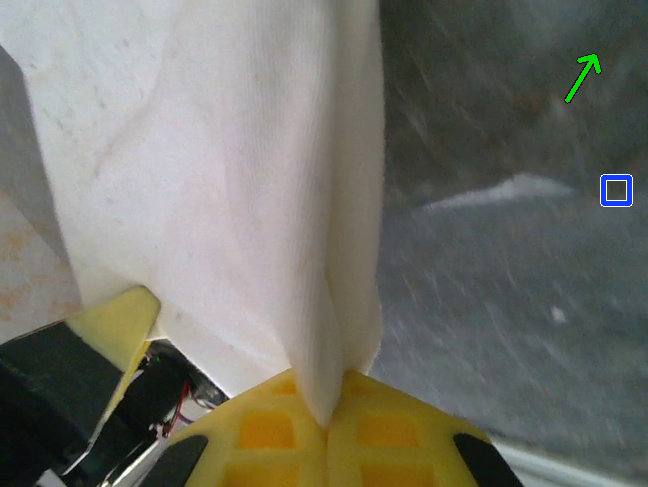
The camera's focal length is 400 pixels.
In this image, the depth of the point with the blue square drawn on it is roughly 9 cm.
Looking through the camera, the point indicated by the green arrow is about 8 cm away.
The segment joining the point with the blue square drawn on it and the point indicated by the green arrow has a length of 3 cm.
